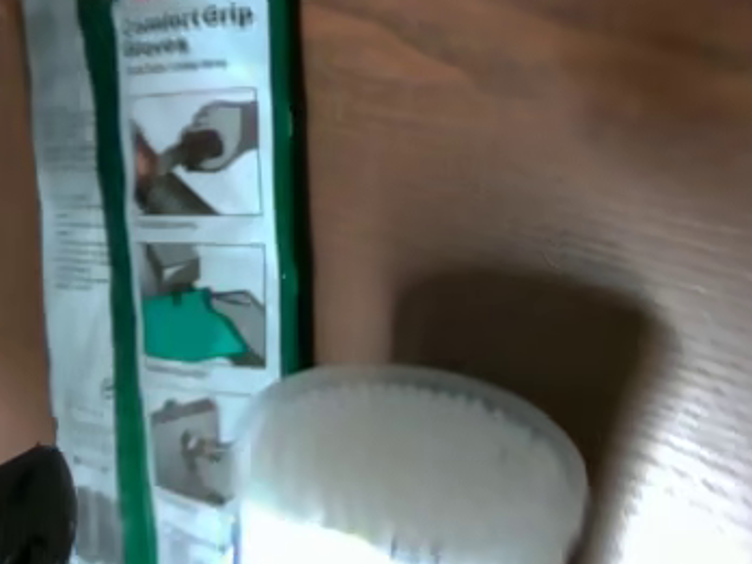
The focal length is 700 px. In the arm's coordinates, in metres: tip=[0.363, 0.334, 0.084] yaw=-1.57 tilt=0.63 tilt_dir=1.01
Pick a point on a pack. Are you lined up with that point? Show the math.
Pack: at (156, 3)
Going straight down, the gripper lands at: (617, 356)
Gap right in the picture ≈ -0.145 m
Gap up in the picture ≈ 0.099 m
Picture right, in the arm's axes = (cos(yaw), sin(yaw)) = (cos(-1.57), sin(-1.57)) = (0.001, -1.000)
Picture up, in the arm's axes = (-sin(yaw), cos(yaw)) = (1.000, 0.001)
Move = gap right × picture right + gap up × picture up = -0.145 × (0.001, -1.000) + 0.099 × (1.000, 0.001) = (0.099, 0.145) m
Goal = tip + move = (0.363, 0.334) + (0.099, 0.145) = (0.462, 0.479) m
Distance to move = √(0.099² + 0.145²) = 0.176 m
Lined up (within 0.02 m)? 0.176 ≥ 0.02, so no
